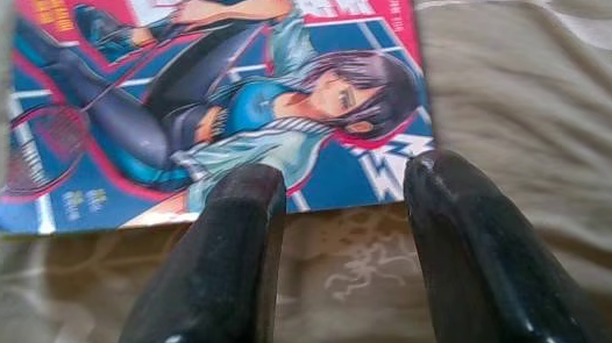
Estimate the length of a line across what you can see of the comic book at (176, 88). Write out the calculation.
True size ~ 21.0 cm
Endpoints: (8, 106), (419, 64)
Size in the image = sqrt((419 - 8)**2 + (106 - 64)**2) = 413 px
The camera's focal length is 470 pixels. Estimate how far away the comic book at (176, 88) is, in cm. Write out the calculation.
Distance = focal length * true size / size in the image = 470 * 21.0 / 413 = 23.9 cm
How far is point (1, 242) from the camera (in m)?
0.236
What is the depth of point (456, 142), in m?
0.238
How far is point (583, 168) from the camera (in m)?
0.234
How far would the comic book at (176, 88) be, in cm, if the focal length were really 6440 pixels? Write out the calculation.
Distance = focal length * true size / size in the image = 6440 * 21.0 / 413 = 327.5 cm
